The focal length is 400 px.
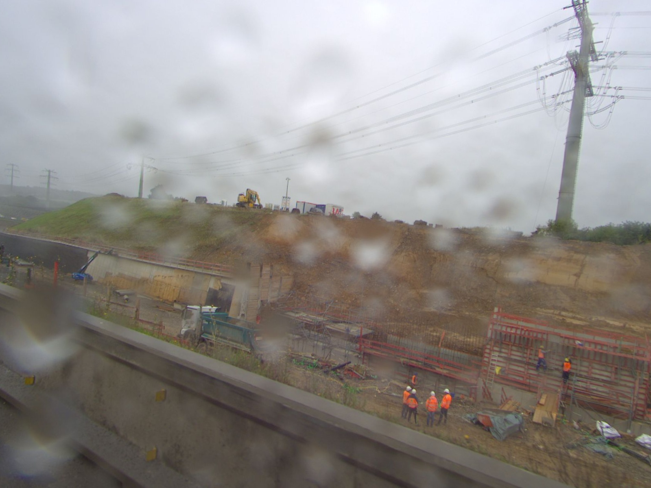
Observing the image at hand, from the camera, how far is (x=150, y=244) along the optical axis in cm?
7211

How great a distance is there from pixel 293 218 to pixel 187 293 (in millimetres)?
21295

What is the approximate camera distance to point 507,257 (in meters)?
55.7

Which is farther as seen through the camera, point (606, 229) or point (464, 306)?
point (606, 229)

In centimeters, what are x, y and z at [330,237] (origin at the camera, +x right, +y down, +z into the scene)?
(85, -102, 6712)

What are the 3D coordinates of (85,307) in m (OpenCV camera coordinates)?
(-11.10, 2.85, 18.59)

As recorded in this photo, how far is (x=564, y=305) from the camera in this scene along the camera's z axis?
46.6 metres

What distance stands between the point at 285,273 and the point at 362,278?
35.9 feet

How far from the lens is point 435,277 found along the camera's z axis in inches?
2204

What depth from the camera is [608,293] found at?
46.2 meters

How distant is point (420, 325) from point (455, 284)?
11504mm

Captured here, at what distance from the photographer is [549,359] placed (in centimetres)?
2901

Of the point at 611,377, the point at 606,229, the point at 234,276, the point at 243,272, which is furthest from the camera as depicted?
the point at 606,229

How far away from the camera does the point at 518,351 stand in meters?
30.3

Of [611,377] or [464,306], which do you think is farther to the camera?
[464,306]

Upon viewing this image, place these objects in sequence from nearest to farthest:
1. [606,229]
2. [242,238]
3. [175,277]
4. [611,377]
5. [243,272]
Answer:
[611,377]
[243,272]
[175,277]
[242,238]
[606,229]

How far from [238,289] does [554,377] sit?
1368 inches

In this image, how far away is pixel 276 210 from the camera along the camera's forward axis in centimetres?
7465

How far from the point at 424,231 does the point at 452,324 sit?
2134 centimetres

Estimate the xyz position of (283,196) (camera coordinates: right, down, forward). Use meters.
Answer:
(-8.05, -8.72, 76.57)

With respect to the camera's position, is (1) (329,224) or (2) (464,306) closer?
(2) (464,306)

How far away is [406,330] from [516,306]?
1591cm

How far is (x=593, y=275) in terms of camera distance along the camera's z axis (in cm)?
4848
